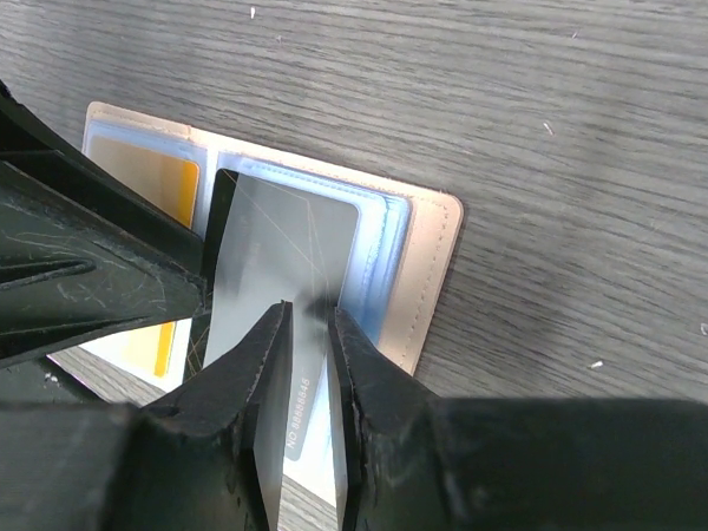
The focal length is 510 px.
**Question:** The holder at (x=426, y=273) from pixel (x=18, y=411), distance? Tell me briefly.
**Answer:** I'd say 12.0 cm.

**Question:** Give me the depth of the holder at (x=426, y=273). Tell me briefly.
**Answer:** I'd say 14.4 cm.

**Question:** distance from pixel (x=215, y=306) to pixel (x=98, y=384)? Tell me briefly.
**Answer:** About 9.5 cm apart.

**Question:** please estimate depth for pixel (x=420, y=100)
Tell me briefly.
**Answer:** Roughly 14.1 cm from the viewpoint.

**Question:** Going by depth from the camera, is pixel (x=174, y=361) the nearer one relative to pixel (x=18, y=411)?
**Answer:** no

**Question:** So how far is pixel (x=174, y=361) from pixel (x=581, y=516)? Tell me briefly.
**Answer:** That's roughly 18.2 cm.

